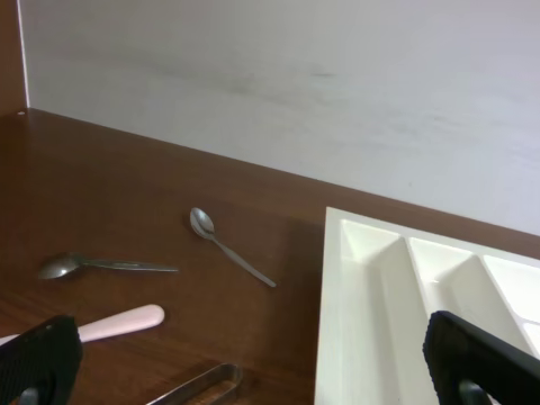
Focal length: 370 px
<question>If the slim silver utensil seen at (203,225) were moved to the other side of the steel spoon seen at (65,262), which way would it travel in the picture, left or right?
1: left
2: right</question>
<answer>1</answer>
<question>Is a rightward move in the image the correct choice for getting from the steel spoon seen at (65,262) to the slim silver utensil seen at (203,225)?
1: no
2: yes</question>
<answer>2</answer>
